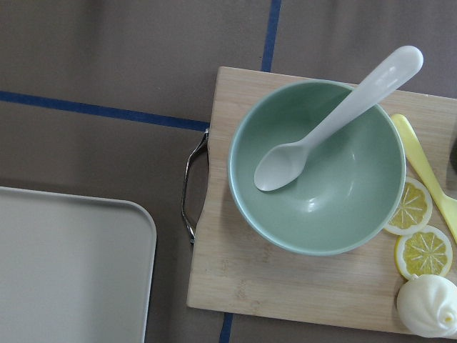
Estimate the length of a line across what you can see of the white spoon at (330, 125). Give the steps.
Actual size ≈ 16.0 cm
Edges: (255, 186), (421, 53)
Size in the image = √((421 − 255)² + (186 − 53)²) = 213 px
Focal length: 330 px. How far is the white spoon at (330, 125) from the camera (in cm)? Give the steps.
Depth = focal length × actual size ÷ size in the image = 330 × 16.0 ÷ 213 = 24.8 cm
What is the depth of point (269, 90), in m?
0.33
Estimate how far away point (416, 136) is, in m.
0.33
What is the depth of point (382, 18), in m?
0.34
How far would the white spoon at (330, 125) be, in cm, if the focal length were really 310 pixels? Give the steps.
Depth = focal length × actual size ÷ size in the image = 310 × 16.0 ÷ 213 = 23.3 cm
